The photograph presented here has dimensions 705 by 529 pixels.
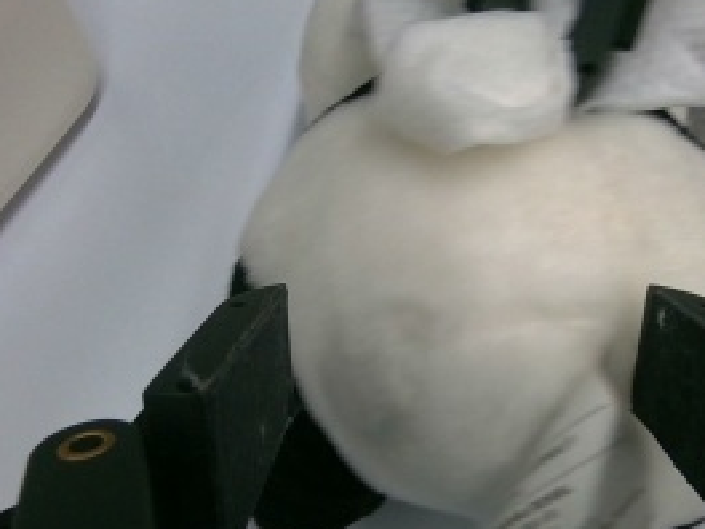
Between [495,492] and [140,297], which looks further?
[140,297]

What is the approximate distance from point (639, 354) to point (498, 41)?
6.5 cm

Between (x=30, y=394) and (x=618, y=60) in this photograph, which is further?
(x=30, y=394)

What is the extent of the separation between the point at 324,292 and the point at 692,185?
0.274 feet

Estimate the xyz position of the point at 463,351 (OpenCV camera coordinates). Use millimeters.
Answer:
(21, 17, 109)

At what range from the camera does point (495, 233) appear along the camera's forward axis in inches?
4.35

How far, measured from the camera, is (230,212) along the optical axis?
0.869ft

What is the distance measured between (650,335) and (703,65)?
0.266 ft

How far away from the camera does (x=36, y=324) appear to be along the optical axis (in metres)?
0.247

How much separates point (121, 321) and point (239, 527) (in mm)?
187

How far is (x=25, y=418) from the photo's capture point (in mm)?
229

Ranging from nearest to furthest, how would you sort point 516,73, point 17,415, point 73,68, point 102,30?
1. point 516,73
2. point 17,415
3. point 73,68
4. point 102,30

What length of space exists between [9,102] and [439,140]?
0.677 feet

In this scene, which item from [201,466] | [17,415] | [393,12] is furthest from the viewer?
[17,415]

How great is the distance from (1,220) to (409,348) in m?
0.229

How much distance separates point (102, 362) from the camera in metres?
0.237

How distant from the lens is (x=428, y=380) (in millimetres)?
112

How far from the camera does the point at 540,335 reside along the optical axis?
0.106 meters

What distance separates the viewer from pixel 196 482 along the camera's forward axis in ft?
0.229

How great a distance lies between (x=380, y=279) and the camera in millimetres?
117

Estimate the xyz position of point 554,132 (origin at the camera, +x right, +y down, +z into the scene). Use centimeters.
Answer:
(4.2, -2.8, 11.8)

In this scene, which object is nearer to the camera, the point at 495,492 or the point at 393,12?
the point at 495,492

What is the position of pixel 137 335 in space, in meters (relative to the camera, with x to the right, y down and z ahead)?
(-0.085, 0.029, 0.241)
